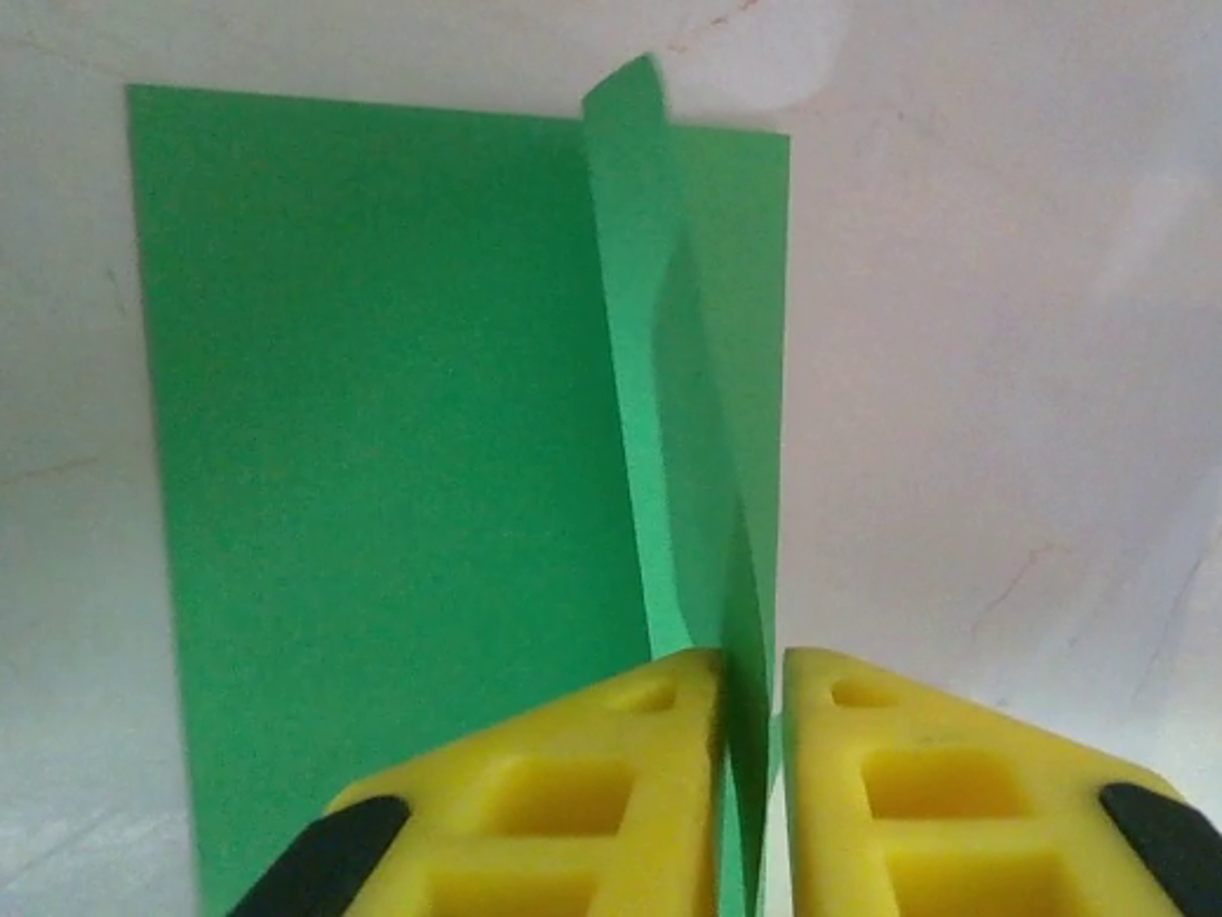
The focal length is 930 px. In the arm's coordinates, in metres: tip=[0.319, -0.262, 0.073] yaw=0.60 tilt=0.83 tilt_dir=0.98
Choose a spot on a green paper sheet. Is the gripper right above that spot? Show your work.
Green paper sheet: at (388, 471)
Spot straight below the gripper: (482, 553)
Offset right in the image ≈ -0.013 m
Offset up in the image ≈ 0.015 m
Image right, in the arm's axes = (cos(yaw), sin(yaw)) = (cos(0.60), sin(0.60)) = (0.825, 0.565)
Image up, in the arm's axes = (-sin(yaw), cos(yaw)) = (-0.565, 0.825)
Move = offset right × image right + offset up × image up = -0.013 × (0.825, 0.565) + 0.015 × (-0.565, 0.825) = (-0.019, 0.005) m
Target = tip + move = (0.319, -0.262) + (-0.019, 0.005) = (0.300, -0.257) m
Distance to move = √((-0.019)² + 0.005²) = 0.01965 m
Lined up (within 0.02 m)? 0.01965 < 0.02, so yes
